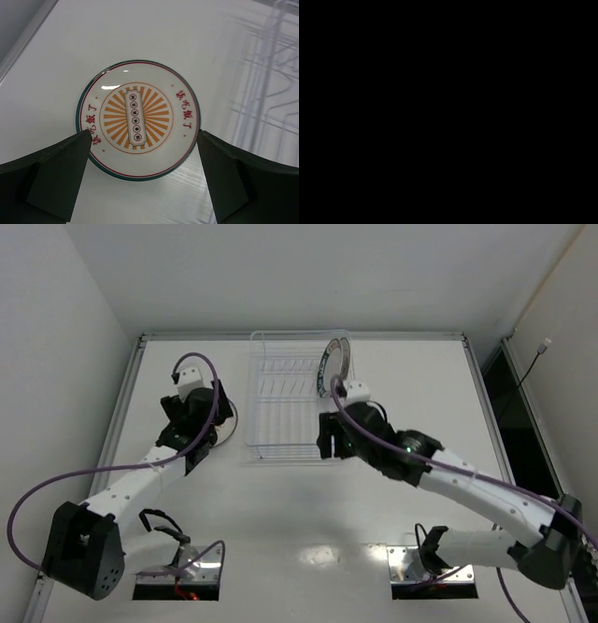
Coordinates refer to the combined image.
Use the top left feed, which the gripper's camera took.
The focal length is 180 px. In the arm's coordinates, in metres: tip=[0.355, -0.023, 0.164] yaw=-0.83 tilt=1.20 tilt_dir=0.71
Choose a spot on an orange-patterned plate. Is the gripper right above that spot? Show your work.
Orange-patterned plate: pixel (137, 119)
Where the gripper would land: (139, 154)
Error right in the image ≈ -0.003 m
Error up in the image ≈ 0.059 m
Image right, in the arm's axes = (cos(yaw), sin(yaw)) = (cos(-0.83), sin(-0.83)) = (0.675, -0.738)
Image up, in the arm's axes = (-sin(yaw), cos(yaw)) = (0.738, 0.675)
Move = error right × image right + error up × image up = -0.003 × (0.675, -0.738) + 0.059 × (0.738, 0.675) = (0.042, 0.042) m
New position = tip + move = (0.355, -0.023) + (0.042, 0.042) = (0.397, 0.019) m
Length of the move = √(0.042² + 0.042²) = 0.059 m
Lined up (within 0.02 m)? 0.059 ≥ 0.02, so no
